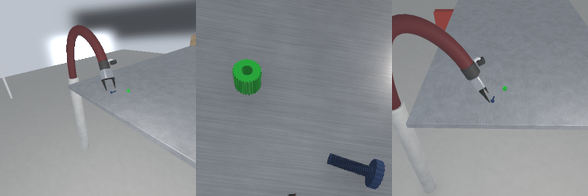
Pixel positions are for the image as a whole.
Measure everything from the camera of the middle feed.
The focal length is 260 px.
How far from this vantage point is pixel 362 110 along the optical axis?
0.197m

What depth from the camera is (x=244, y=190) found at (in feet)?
0.517

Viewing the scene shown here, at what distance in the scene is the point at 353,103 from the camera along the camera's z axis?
0.200m

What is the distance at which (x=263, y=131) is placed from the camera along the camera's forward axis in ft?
0.586

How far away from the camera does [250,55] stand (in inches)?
8.26

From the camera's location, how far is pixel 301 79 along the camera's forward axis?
205mm
